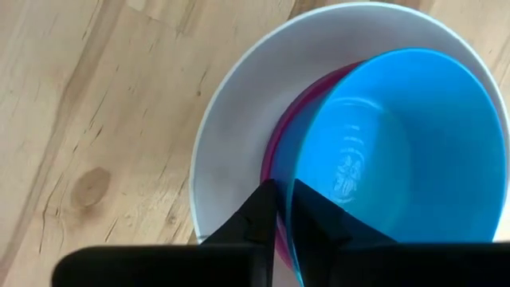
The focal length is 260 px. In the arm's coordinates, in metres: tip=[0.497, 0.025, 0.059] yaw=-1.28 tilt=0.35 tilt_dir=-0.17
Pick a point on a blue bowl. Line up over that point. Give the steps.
Blue bowl: pixel (398, 151)
Going straight down, the gripper lands at: (260, 170)
Offset right in the image: about 0.076 m
Offset up in the image: about 0.014 m
Image right, in the arm's axes = (cos(yaw), sin(yaw)) = (cos(-1.28), sin(-1.28)) = (0.287, -0.958)
Image up, in the arm's axes = (-sin(yaw), cos(yaw)) = (0.958, 0.287)
Move = offset right * image right + offset up * image up = 0.076 * (0.287, -0.958) + 0.014 * (0.958, 0.287) = (0.035, -0.069) m
New position = tip + move = (0.497, 0.025) + (0.035, -0.069) = (0.532, -0.044) m
Distance to move = sqrt(0.035^2 + (-0.069)^2) = 0.077 m
Lined up before the move (within 0.02 m)? 0.077 >= 0.02, so no
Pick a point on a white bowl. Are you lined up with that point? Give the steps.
White bowl: pixel (227, 136)
Going straight down, the gripper lands at: (260, 170)
Offset right in the image: about -0.020 m
Offset up in the image: about 0.022 m
Image right, in the arm's axes = (cos(yaw), sin(yaw)) = (cos(-1.28), sin(-1.28)) = (0.287, -0.958)
Image up, in the arm's axes = (-sin(yaw), cos(yaw)) = (0.958, 0.287)
Move = offset right * image right + offset up * image up = -0.020 * (0.287, -0.958) + 0.022 * (0.958, 0.287) = (0.015, 0.025) m
New position = tip + move = (0.497, 0.025) + (0.015, 0.025) = (0.512, 0.050) m
Distance to move = sqrt(0.015^2 + 0.025^2) = 0.029 m
Lined up (within 0.02 m)? 0.029 >= 0.02, so no
